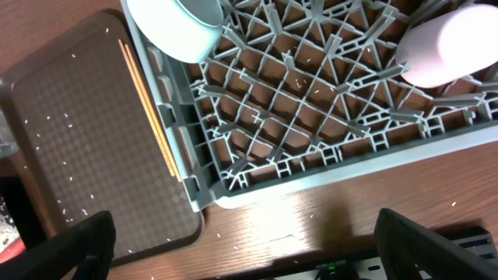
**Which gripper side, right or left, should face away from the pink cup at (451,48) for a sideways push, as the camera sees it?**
Left

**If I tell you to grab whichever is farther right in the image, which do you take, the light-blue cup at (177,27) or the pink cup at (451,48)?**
The pink cup

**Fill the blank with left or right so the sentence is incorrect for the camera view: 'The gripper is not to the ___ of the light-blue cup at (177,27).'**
Right

